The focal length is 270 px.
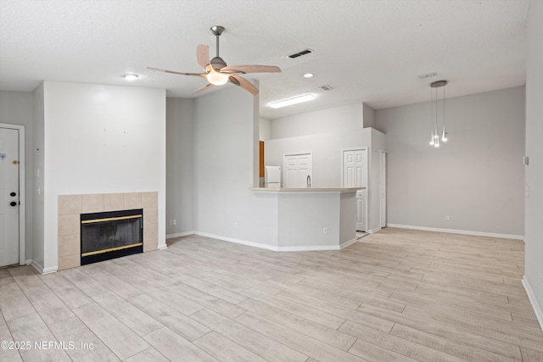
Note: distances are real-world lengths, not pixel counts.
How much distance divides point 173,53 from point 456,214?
687 centimetres

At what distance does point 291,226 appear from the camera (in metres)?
4.96

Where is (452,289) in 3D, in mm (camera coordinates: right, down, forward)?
(2137, 1281, 3217)

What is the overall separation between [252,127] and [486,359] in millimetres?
4441

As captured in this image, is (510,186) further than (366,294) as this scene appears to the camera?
Yes

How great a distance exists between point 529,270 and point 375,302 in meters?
1.80

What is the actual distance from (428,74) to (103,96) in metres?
5.69

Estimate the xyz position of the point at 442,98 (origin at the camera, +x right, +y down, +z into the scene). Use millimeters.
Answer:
(4144, -1995, 6609)

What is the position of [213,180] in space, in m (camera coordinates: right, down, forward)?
(-1.27, -0.02, 5.95)

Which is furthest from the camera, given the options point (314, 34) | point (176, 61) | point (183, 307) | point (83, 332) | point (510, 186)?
point (510, 186)

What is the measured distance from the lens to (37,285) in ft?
11.5

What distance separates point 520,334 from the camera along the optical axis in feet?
7.50

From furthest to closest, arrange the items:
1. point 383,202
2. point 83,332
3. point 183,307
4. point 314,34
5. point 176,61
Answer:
point 383,202 > point 176,61 > point 314,34 > point 183,307 > point 83,332

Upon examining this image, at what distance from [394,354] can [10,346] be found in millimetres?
3039

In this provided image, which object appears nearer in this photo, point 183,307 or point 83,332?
point 83,332

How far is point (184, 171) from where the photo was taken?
20.5 ft

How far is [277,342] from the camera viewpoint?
7.23 ft

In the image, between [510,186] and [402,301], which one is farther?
[510,186]

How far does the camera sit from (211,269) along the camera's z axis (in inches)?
156

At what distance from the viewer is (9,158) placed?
14.8ft

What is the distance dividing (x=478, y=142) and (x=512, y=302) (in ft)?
15.0

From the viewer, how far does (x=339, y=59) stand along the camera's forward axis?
4.21 m

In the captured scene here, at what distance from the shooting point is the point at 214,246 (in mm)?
5277
